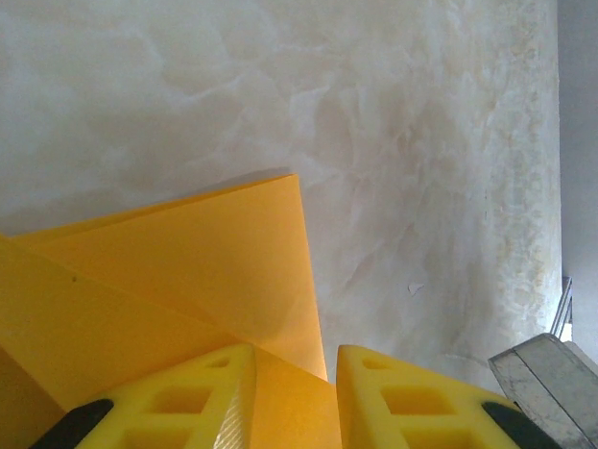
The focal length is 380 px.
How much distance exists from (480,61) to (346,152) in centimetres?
16.9

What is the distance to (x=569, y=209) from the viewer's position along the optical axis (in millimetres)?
559

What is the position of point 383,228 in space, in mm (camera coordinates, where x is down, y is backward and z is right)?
(2, -155, 34)

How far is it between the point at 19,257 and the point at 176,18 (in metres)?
0.059

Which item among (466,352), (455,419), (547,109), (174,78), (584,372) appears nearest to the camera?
(455,419)

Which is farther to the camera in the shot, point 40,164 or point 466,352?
point 466,352

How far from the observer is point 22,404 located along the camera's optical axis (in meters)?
0.060

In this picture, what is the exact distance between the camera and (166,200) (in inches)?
3.27

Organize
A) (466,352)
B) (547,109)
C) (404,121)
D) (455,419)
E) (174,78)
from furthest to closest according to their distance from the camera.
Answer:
(547,109), (466,352), (404,121), (174,78), (455,419)

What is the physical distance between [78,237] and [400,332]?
0.141 metres

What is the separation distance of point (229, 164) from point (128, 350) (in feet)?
0.159

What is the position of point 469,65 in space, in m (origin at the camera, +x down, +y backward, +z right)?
(-0.096, -0.229, 0.103)

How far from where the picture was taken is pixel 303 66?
116 mm

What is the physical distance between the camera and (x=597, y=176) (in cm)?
52.8

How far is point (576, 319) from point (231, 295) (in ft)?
2.331

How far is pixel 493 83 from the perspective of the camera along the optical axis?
0.879 feet

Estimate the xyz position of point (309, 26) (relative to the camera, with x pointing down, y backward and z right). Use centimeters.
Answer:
(-6.2, -11.8, 0.3)

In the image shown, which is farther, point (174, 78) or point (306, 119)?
point (306, 119)

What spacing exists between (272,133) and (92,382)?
0.074 meters

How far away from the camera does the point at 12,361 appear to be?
6.0 cm

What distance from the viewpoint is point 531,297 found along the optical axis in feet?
1.248

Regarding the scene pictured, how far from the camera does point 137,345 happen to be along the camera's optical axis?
0.074m

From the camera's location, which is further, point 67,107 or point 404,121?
point 404,121
